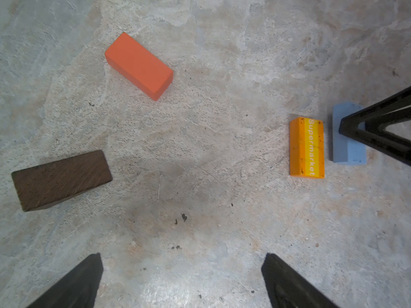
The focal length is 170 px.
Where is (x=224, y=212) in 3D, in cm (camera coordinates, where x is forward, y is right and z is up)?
(17.2, 1.7, -5.4)

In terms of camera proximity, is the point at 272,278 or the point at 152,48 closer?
the point at 272,278

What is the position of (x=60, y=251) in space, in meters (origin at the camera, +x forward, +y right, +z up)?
(0.128, -0.124, -0.078)

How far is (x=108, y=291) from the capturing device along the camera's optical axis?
5.22 inches

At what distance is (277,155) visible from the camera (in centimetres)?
19.9

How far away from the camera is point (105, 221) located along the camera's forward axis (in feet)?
0.465

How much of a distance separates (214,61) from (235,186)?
13.0 centimetres

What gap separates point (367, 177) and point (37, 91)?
0.360 metres

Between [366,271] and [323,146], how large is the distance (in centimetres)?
13.0

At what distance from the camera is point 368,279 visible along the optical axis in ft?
0.655

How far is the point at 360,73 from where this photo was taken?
25.1cm

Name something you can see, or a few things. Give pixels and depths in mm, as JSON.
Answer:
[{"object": "orange block", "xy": [139, 65], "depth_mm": 162}, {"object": "brown block", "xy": [61, 180], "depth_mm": 126}]

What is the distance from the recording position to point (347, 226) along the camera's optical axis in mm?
205

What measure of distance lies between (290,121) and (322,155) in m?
0.046

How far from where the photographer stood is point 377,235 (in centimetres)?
21.3

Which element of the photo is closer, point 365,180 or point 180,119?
point 180,119

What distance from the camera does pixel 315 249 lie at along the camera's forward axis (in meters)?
0.190

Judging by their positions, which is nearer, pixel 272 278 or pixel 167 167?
pixel 272 278
